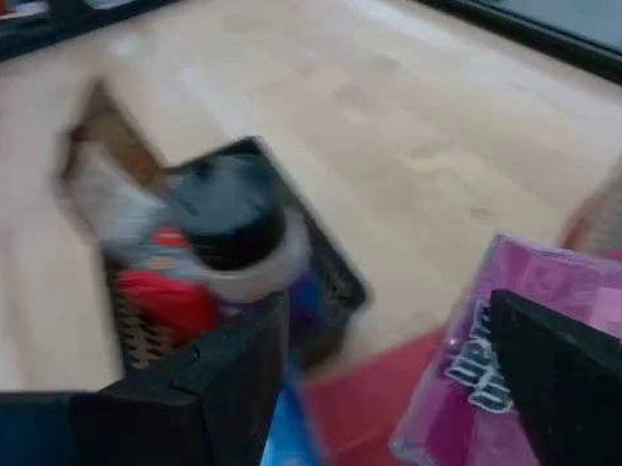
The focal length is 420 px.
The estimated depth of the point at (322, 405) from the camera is 8.0 in.
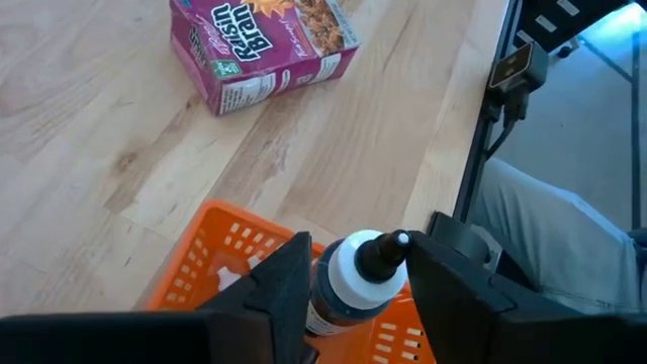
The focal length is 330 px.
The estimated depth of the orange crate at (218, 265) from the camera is 7.7 in.
